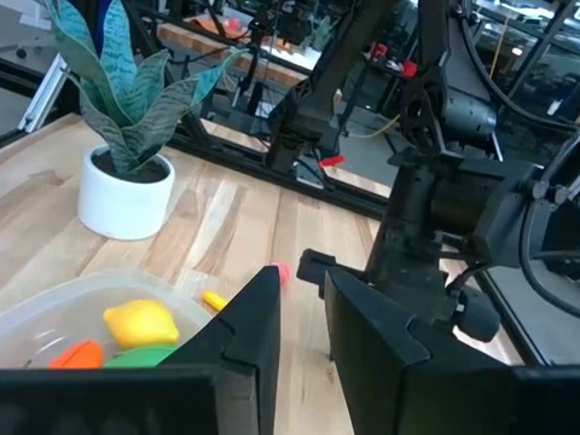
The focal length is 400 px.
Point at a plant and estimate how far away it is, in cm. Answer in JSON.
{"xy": [133, 109], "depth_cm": 38.1}
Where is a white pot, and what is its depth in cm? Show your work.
Position in the image: (122, 206)
Edge pixels: (80, 186), (167, 202)
Size in the image = √((167 - 80)² + (202 - 186)²) = 88 px
Real size ≈ 9.1 cm
Depth = focal length · real size / size in the image = 400 · 9.1 / 88 = 41.4 cm
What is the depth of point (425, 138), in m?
0.33
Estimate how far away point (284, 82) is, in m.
1.59
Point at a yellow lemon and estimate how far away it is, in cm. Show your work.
Position in the image: (140, 324)
Edge pixels: (109, 326), (172, 320)
Size in the image = √((172 - 109)² + (326 - 320)²) = 63 px
Real size ≈ 4.9 cm
Depth = focal length · real size / size in the image = 400 · 4.9 / 63 = 31.1 cm
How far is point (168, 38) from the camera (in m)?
1.52
